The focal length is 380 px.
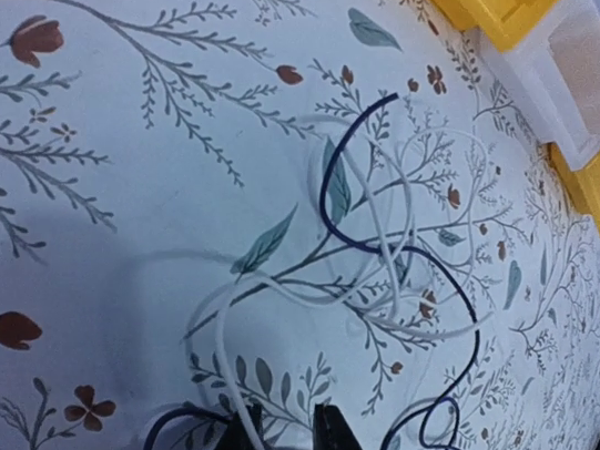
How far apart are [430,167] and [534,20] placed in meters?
0.109

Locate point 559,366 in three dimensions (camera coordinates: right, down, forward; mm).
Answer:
(222, 119, 254)

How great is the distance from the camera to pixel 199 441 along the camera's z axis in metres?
0.090

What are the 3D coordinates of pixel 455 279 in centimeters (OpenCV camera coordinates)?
(7.1, 2.5, 16.2)

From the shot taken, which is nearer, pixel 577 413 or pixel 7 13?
pixel 7 13

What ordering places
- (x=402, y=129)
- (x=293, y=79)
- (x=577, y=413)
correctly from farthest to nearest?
(x=577, y=413)
(x=402, y=129)
(x=293, y=79)

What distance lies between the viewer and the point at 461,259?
0.167 metres

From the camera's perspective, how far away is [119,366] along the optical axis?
8.2 cm

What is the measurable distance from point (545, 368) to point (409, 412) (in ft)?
0.560

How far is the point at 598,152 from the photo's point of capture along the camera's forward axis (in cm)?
21.6

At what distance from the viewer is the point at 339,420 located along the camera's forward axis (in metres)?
0.079

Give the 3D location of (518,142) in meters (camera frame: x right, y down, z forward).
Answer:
(0.151, -0.057, 0.227)

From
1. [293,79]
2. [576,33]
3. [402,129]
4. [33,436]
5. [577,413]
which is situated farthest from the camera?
[577,413]

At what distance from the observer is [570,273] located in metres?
0.280

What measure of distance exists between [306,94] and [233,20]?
3.6 centimetres

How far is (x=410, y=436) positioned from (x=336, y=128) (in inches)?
5.03

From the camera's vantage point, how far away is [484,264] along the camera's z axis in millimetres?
180

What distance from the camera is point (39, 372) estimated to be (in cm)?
7.0

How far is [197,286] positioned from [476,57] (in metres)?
0.218

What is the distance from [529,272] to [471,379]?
0.094 metres

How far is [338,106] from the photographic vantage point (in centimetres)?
13.2

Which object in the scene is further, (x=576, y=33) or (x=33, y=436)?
(x=576, y=33)

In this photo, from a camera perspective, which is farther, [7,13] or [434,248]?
[434,248]
